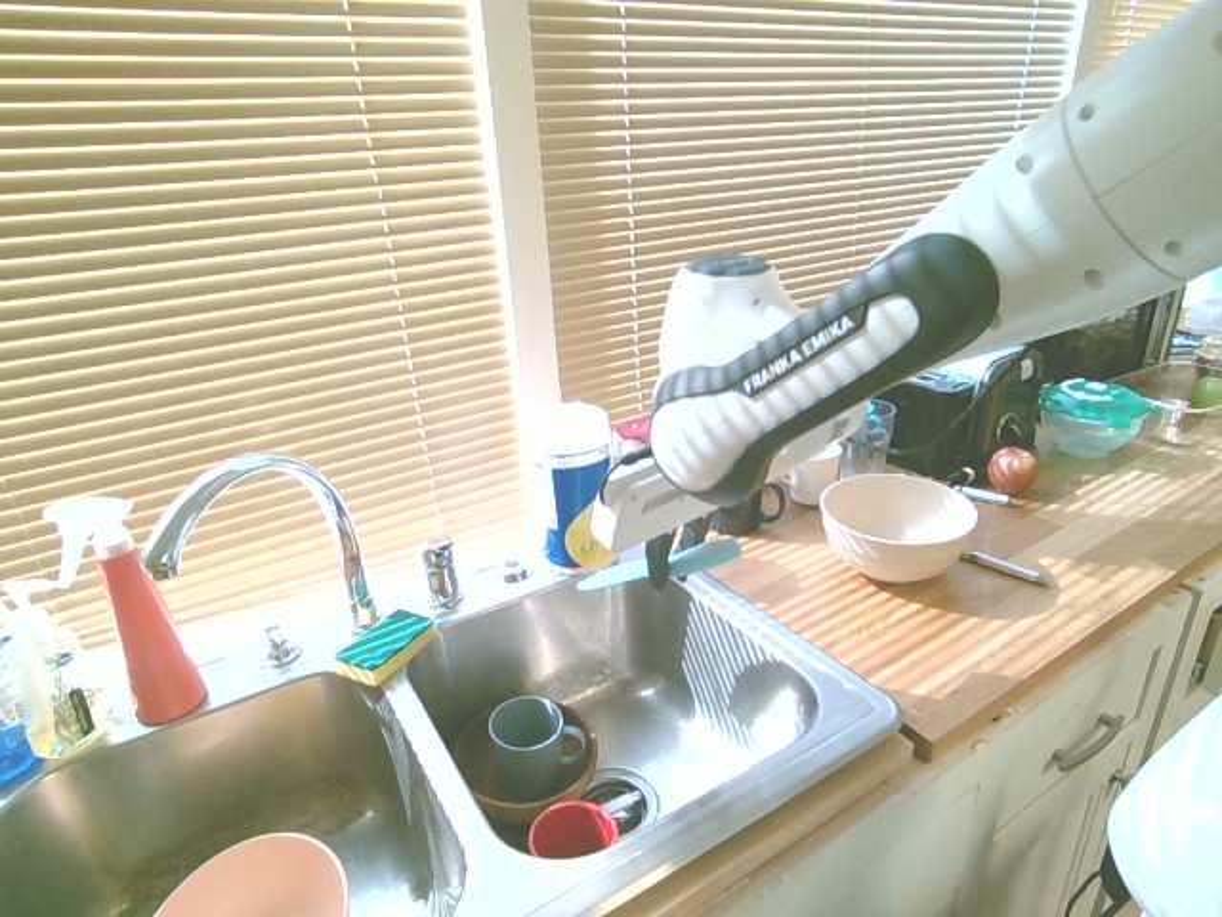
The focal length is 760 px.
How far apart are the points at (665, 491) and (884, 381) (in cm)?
28.9
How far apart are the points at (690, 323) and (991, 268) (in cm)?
24.7
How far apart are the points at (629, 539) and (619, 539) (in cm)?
1.2
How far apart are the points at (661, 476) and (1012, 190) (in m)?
0.36
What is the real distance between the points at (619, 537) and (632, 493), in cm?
4.6
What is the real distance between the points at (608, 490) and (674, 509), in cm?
8.1
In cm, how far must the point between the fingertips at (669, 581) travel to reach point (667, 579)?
2.7
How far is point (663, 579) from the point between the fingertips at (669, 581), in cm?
3.0
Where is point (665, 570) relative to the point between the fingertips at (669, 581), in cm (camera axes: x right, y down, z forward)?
-0.7, -1.8, -3.8
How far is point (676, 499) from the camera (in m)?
0.69
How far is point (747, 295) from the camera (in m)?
0.57
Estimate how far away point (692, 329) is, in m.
0.59
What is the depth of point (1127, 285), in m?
0.37
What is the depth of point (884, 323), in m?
0.41
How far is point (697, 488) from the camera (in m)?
0.52
